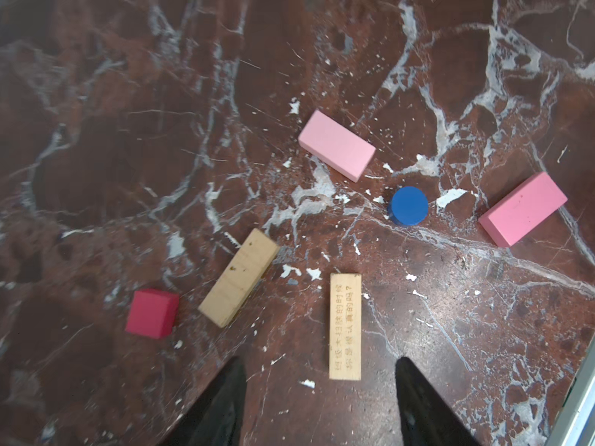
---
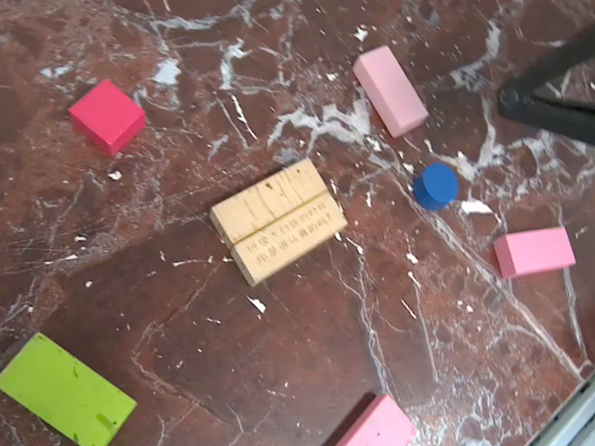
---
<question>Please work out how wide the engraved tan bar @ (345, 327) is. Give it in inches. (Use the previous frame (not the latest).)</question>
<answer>approx. 1.0 in</answer>
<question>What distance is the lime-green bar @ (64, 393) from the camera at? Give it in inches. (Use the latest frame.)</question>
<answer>approx. 9.1 in</answer>
